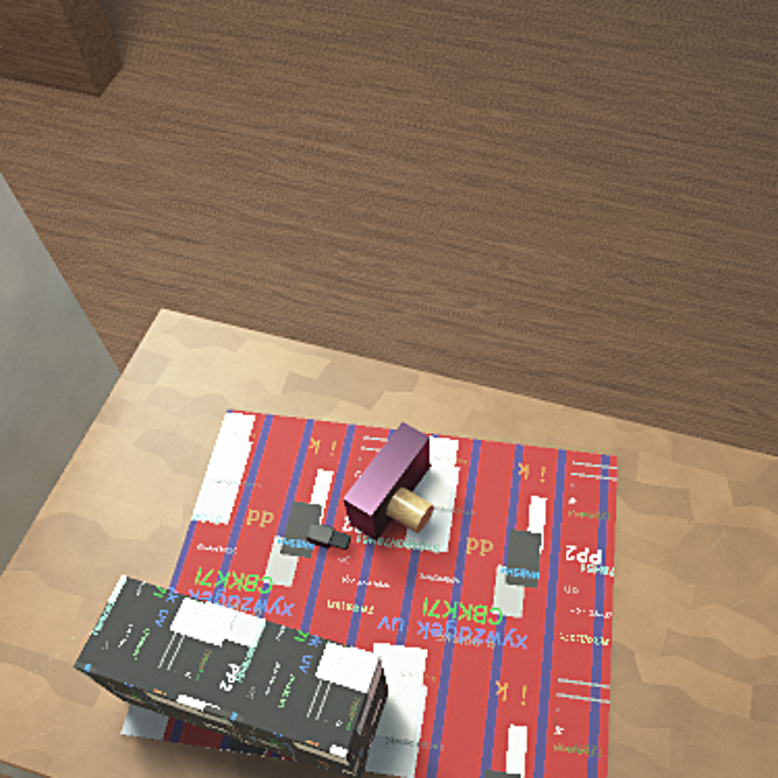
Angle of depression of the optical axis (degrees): 57
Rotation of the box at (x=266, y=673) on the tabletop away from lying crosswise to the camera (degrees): 19
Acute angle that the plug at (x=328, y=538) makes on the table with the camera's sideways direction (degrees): 19
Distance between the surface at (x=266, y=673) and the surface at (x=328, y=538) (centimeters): 19.7
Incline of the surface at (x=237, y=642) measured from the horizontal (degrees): 0
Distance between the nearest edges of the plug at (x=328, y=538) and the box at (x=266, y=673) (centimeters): 11.4
